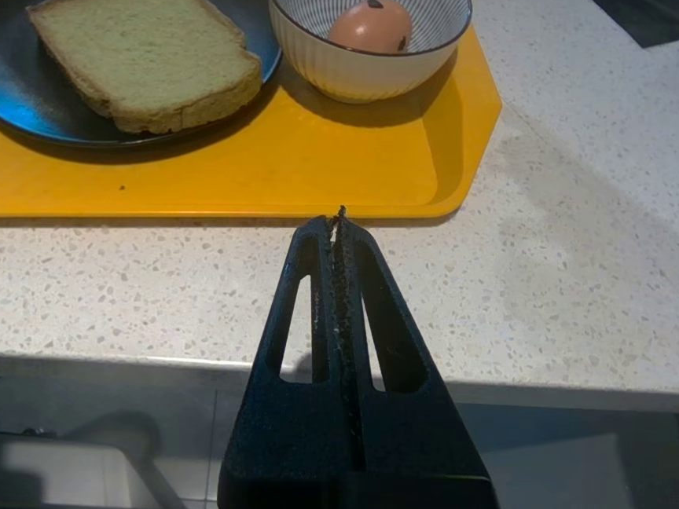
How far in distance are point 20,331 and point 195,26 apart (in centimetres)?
20.8

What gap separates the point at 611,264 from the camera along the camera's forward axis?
11.95 inches

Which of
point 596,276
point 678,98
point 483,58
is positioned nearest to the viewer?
point 596,276

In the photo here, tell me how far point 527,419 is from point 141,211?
43.1cm

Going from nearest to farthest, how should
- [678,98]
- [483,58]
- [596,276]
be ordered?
[596,276], [483,58], [678,98]

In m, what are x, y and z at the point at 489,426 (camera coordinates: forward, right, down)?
(0.594, 0.167, 0.196)

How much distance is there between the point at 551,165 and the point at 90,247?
0.916 ft

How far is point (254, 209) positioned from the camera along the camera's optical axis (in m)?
0.265

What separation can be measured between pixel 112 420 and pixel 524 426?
0.811 m

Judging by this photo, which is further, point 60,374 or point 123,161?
point 123,161

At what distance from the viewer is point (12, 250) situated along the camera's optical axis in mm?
240

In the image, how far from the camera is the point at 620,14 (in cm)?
43.8

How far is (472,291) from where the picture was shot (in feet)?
0.911

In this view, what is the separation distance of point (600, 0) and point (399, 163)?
27.1cm

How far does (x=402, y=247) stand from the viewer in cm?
28.5

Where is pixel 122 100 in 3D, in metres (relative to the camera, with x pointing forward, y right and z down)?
(0.259, -0.116, -0.082)

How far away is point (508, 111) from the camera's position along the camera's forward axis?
0.354 meters

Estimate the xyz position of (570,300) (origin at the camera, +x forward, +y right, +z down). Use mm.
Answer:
(286, 121, 25)

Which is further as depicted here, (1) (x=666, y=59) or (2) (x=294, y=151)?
(1) (x=666, y=59)

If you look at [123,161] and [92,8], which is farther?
[92,8]

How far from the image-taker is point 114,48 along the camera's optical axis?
29.1 centimetres

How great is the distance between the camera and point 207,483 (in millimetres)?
953

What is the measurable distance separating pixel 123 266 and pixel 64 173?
2.71 inches
